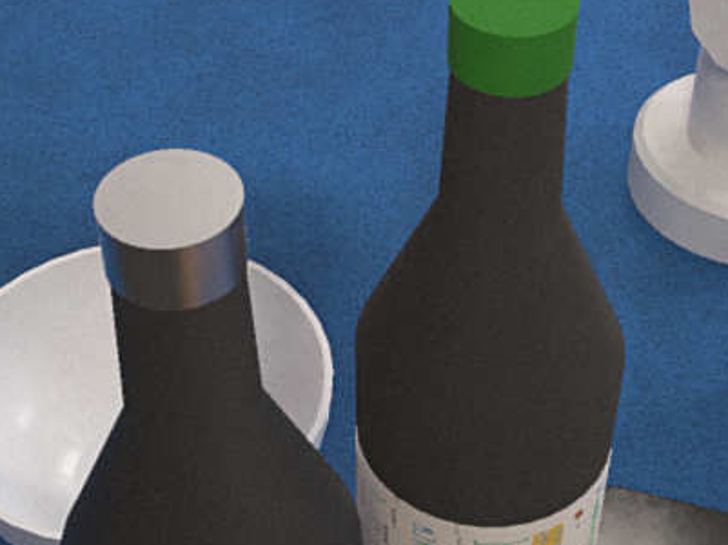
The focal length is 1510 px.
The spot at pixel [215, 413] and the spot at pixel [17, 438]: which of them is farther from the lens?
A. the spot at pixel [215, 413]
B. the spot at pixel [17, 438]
B

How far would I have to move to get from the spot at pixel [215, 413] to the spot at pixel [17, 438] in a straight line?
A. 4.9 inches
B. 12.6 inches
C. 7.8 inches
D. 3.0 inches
B

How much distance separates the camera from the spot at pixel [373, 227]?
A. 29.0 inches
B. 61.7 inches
A

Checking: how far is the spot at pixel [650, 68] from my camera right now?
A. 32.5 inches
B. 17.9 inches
A

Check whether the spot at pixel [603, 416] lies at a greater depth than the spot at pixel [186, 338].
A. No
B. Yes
B

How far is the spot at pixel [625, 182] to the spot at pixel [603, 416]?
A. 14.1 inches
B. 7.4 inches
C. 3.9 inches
A

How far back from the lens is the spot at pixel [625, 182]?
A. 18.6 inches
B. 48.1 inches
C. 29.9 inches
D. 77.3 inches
C

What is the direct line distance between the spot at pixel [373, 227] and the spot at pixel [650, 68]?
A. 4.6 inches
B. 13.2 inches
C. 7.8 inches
C

